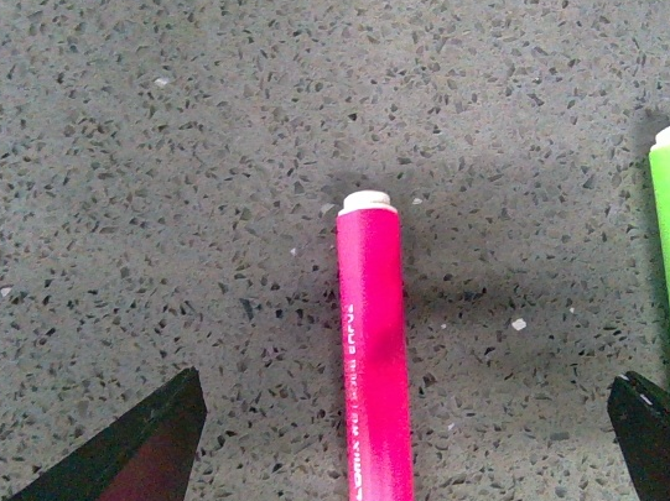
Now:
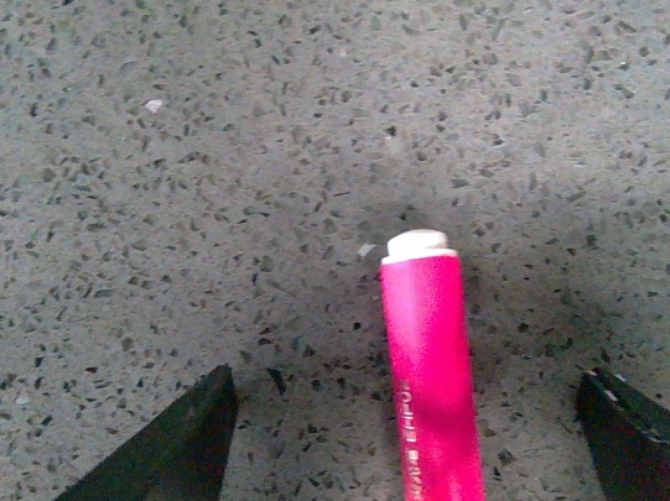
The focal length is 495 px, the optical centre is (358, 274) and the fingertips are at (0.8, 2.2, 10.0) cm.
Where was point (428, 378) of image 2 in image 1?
[368, 307]
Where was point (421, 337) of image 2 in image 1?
[365, 273]
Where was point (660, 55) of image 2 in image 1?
[565, 74]
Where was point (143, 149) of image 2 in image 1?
[150, 116]
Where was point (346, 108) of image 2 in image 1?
[318, 96]
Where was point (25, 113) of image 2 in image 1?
[53, 79]
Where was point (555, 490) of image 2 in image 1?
[467, 408]
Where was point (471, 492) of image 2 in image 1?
[399, 405]
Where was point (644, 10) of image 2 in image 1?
[555, 40]
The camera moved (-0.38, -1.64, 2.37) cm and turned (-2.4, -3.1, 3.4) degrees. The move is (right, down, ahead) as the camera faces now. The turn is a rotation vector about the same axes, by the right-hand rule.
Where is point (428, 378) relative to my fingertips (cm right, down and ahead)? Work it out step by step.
Match in image 1: (368, 307)
Lens distortion: small
With the camera's turn undone = (368, 307) rotated by (2.4, 3.1, -3.4) degrees = (396, 285)
Parallax in y = 285 - 378 = -93 px
Pixels from centre = 285 - 274 = 11 px
Depth = (focal length × move down - pixels from centre × move ahead) / parallax = (495 × (-1.64) - 11 × 2.37) / (-93) = (-811.8 - 26.07) / (-93) = -837.87 / (-93) = 9.0 cm
Right of the camera = (x - centre x) × depth / focal length = (428 - 358) × 9.0 / 495 = 1.3 cm
Down from the camera = (y - centre y) × depth / focal length = (378 - 274) × 9.0 / 495 = 1.9 cm
Offset = (right, down, depth) - fingertips = (1.3, 1.9, 9.0) - (0.8, 2.2, 10.0) = (0.5, -0.3, -1.0) cm
Between the fingers? yes
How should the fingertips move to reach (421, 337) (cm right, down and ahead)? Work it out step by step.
Match in image 1: (365, 273)
Lens distortion: small
With the camera's turn undone = (365, 273) rotated by (2.4, 3.1, -3.4) degrees = (391, 251)
Parallax in y = 251 - 337 = -86 px
Pixels from centre = 251 - 274 = -23 px
Depth = (focal length × move down - pixels from centre × move ahead) / parallax = (495 × (-1.64) - (-23) × 2.37) / (-86) = (-811.8 - (-54.51)) / (-86) = -757.29 / (-86) = 8.8 cm
Right of the camera = (x - centre x) × depth / focal length = (421 - 358) × 8.8 / 495 = 1.1 cm
Down from the camera = (y - centre y) × depth / focal length = (337 - 274) × 8.8 / 495 = 1.1 cm
Offset = (right, down, depth) - fingertips = (1.1, 1.1, 8.8) - (0.8, 2.2, 10.0) = (0.3, -1.1, -1.2) cm
Between the fingers? maybe
